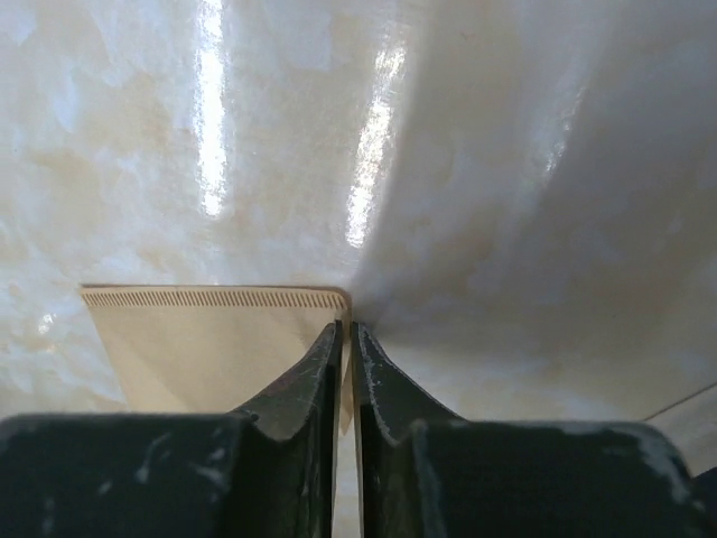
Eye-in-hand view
Does the tan paper coffee filter at 191,348 lie on the left-hand or right-hand side of the gripper?
A) right
B) left
Answer: B) left
In the direction the gripper is pointing, how far off is the tan paper coffee filter at 191,348?
Answer: 10 mm.
